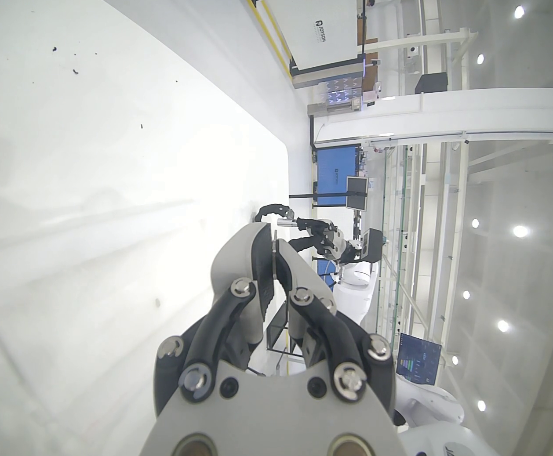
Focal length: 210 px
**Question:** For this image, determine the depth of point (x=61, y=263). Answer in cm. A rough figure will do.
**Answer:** 16

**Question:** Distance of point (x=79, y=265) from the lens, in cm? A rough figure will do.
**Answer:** 18

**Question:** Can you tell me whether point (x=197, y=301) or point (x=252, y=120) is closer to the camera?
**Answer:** point (x=197, y=301)

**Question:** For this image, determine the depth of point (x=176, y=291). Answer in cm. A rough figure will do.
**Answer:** 28

